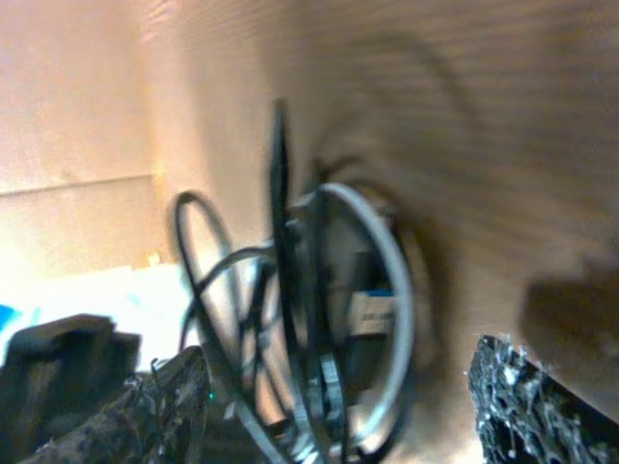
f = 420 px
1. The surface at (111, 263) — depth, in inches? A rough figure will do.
38 inches
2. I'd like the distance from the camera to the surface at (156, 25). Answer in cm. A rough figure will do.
57 centimetres
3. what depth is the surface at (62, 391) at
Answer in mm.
162 millimetres
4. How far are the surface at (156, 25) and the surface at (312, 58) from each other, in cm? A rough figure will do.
49 centimetres
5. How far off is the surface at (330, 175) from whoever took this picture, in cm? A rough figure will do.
17 centimetres
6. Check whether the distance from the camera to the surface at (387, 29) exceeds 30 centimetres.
No
